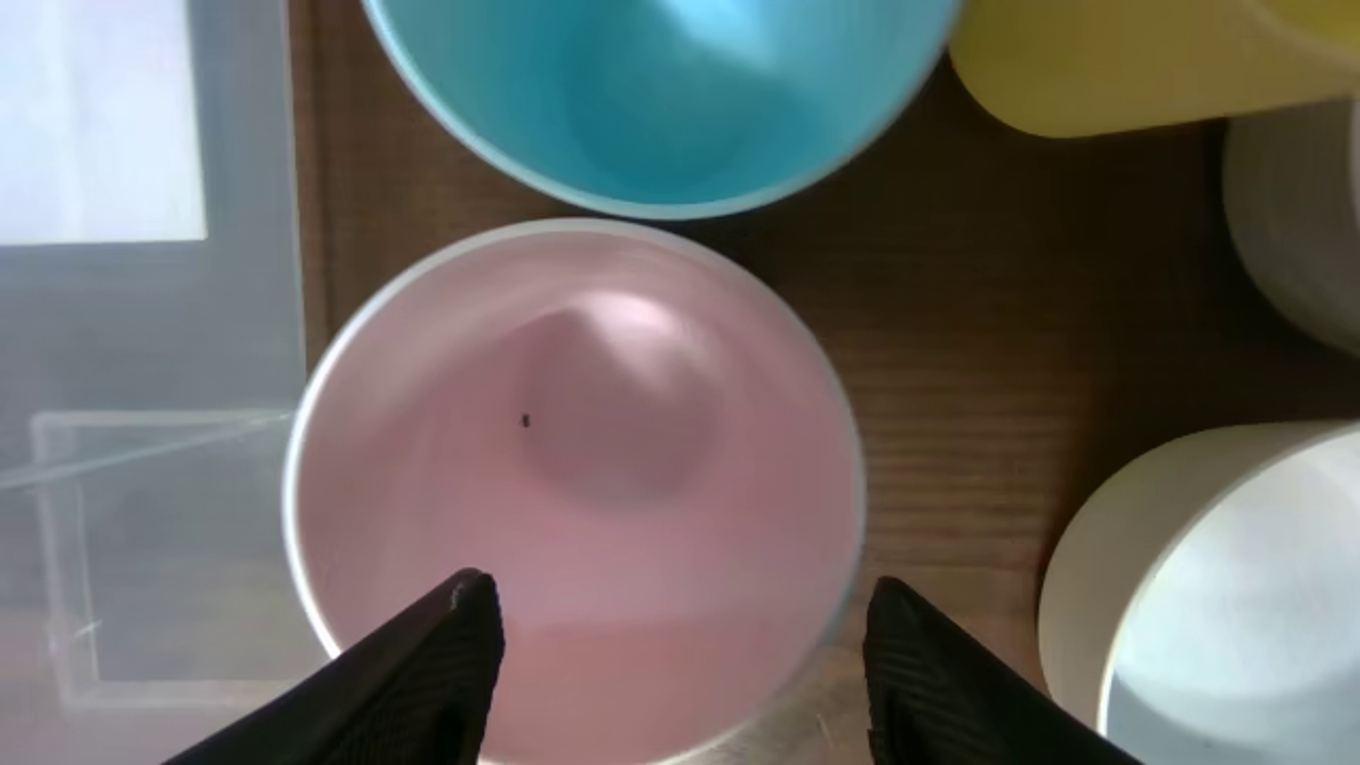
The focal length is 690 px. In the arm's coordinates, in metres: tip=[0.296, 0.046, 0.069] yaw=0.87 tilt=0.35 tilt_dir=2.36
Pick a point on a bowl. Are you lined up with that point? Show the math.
Bowl: pixel (574, 432)
Where the gripper would land: (666, 501)
Gap right in the picture ≈ -0.023 m
Gap up in the picture ≈ 0.016 m
Picture right, in the arm's axes = (cos(yaw), sin(yaw)) = (cos(0.87), sin(0.87)) = (0.645, 0.764)
Picture up, in the arm's axes = (-sin(yaw), cos(yaw)) = (-0.764, 0.645)
Move = gap right · picture right + gap up · picture up = -0.023 · (0.645, 0.764) + 0.016 · (-0.764, 0.645) = (-0.027, -0.007) m
Target = tip + move = (0.296, 0.046) + (-0.027, -0.007) = (0.269, 0.039) m
Length of the move = √((-0.027)² + (-0.007)²) = 0.028 m
Lined up (within 0.02 m)? 0.028 ≥ 0.02, so no
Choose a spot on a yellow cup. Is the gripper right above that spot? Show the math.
Yellow cup: pixel (1084, 66)
Where the gripper would land: (666, 501)
Gap right in the picture ≈ 0.068 m
Gap up in the picture ≈ 0.085 m
Picture right, in the arm's axes = (cos(yaw), sin(yaw)) = (cos(0.87), sin(0.87)) = (0.645, 0.764)
Picture up, in the arm's axes = (-sin(yaw), cos(yaw)) = (-0.764, 0.645)
Move = gap right · picture right + gap up · picture up = 0.068 · (0.645, 0.764) + 0.085 · (-0.764, 0.645) = (-0.021, 0.107) m
Target = tip + move = (0.296, 0.046) + (-0.021, 0.107) = (0.275, 0.153) m
Length of the move = √((-0.021)² + 0.107²) = 0.109 m
Lined up (within 0.02 m)? 0.109 ≥ 0.02, so no
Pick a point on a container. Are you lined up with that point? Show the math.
Container: pixel (1197, 604)
Where the gripper would land: (666, 501)
Gap right in the picture ≈ 0.140 m
Gap up in the picture ≈ -0.031 m
Picture right, in the arm's axes = (cos(yaw), sin(yaw)) = (cos(0.87), sin(0.87)) = (0.645, 0.764)
Picture up, in the arm's axes = (-sin(yaw), cos(yaw)) = (-0.764, 0.645)
Move = gap right · picture right + gap up · picture up = 0.140 · (0.645, 0.764) + (-0.031) · (-0.764, 0.645) = (0.114, 0.087) m
Target = tip + move = (0.296, 0.046) + (0.114, 0.087) = (0.410, 0.133) m
Length of the move = √(0.114² + 0.087²) = 0.143 m
Lined up (within 0.02 m)? 0.143 ≥ 0.02, so no
